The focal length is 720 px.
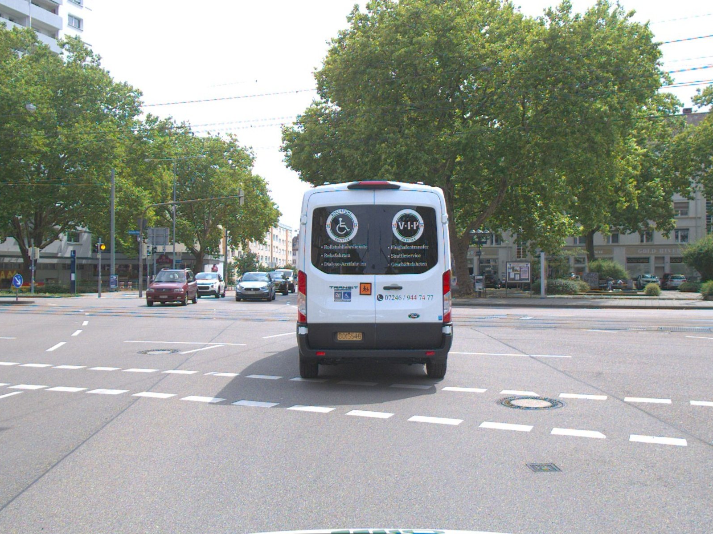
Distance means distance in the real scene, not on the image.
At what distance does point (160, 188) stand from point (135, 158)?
697 centimetres

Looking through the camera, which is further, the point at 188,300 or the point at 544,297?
the point at 544,297

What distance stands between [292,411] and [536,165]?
34921 mm

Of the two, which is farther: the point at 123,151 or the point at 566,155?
the point at 123,151

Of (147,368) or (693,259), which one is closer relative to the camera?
(147,368)

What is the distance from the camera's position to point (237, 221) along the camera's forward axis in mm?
79439

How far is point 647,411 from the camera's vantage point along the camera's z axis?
7465 millimetres

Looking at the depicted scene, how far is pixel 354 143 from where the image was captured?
3924 centimetres

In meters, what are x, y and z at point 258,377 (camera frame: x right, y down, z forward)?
(-1.36, 1.46, 9.99)

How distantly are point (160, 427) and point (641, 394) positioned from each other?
5429 millimetres

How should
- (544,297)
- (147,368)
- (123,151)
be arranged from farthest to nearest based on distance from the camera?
(123,151) > (544,297) > (147,368)

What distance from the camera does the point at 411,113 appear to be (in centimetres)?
4699

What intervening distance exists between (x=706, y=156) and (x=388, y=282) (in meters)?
68.8

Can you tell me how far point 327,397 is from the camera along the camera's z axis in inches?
333

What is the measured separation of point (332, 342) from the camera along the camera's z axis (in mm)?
8640

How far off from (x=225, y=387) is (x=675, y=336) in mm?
9764

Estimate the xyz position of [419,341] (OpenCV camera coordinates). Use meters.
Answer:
(0.75, 0.84, 8.59)

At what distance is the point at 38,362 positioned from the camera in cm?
1219

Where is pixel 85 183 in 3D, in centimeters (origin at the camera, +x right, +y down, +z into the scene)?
(-2296, -676, 6073)

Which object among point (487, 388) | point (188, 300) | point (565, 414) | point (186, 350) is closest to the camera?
point (565, 414)

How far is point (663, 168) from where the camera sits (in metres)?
66.9

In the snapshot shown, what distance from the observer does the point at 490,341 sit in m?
14.2

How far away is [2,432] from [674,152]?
216 feet
